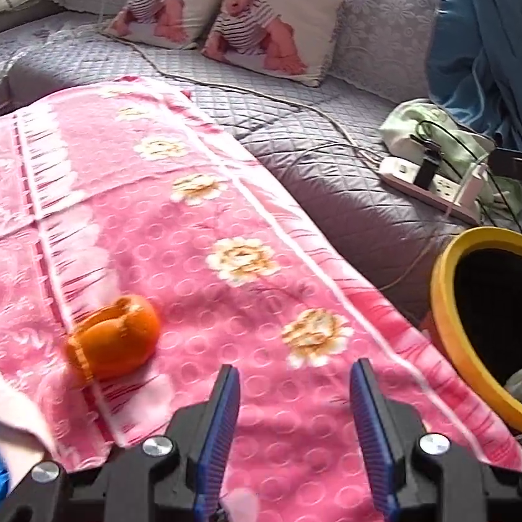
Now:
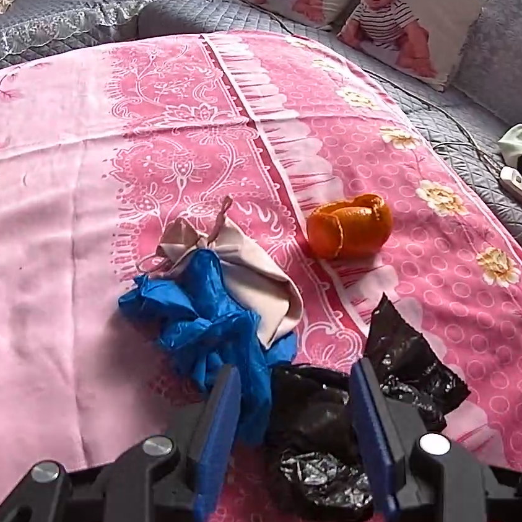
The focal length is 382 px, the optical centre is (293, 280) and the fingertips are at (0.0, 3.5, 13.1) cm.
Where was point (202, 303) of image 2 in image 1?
out of view
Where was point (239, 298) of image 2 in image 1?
[1, 455]
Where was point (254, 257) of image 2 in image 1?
[5, 411]
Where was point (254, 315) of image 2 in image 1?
out of view
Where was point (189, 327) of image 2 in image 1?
out of view
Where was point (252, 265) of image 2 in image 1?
[2, 421]
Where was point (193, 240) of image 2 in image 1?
out of view
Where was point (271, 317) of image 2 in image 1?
[19, 475]
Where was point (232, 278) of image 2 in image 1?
out of view
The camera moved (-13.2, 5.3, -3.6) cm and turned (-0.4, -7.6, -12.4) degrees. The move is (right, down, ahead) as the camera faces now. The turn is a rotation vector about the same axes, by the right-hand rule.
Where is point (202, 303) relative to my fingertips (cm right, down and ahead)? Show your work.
Same point in image 1: out of view, so can't triangulate
Depth by eye: about 19.7 cm
Right of the camera = (x - centre x) * depth / focal length = (202 - 293) * 19.7 / 382 = -4.7 cm
Down from the camera = (y - centre y) * depth / focal length = (303 - 280) * 19.7 / 382 = 1.2 cm
Offset = (right, down, depth) - fingertips = (-4.7, 1.2, 19.7) - (0.0, 3.5, 13.1) = (-4.7, -2.3, 6.6) cm
Between the fingers? no
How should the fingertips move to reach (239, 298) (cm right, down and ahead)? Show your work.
Same point in image 1: (1, 455)
Lens distortion: too large to triangulate
Depth by eye: about 20.9 cm
Right of the camera = (x - centre x) * depth / focal length = (239 - 293) * 20.9 / 382 = -3.0 cm
Down from the camera = (y - centre y) * depth / focal length = (298 - 280) * 20.9 / 382 = 1.0 cm
Offset = (right, down, depth) - fingertips = (-3.0, 1.0, 20.9) - (0.0, 3.5, 13.1) = (-3.0, -2.5, 7.8) cm
Between the fingers? no
